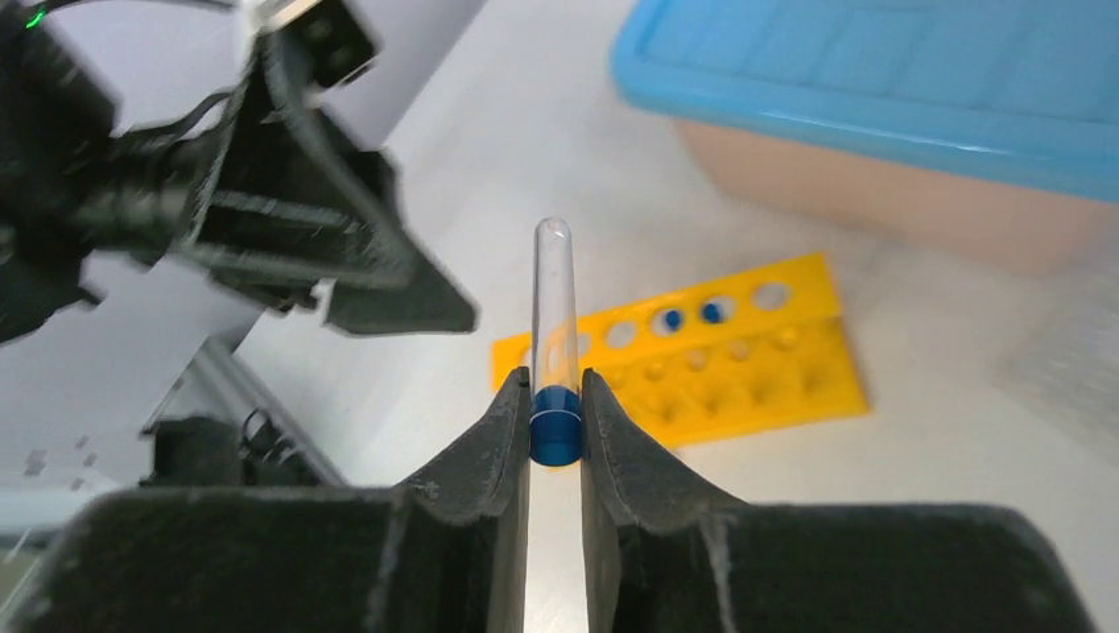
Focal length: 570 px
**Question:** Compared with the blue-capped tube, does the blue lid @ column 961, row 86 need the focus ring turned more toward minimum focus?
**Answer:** No.

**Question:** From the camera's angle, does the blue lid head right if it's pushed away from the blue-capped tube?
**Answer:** Yes.

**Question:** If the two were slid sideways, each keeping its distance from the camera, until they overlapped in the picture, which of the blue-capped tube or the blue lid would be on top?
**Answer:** The blue-capped tube.

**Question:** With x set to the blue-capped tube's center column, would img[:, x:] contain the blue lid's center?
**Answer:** Yes.

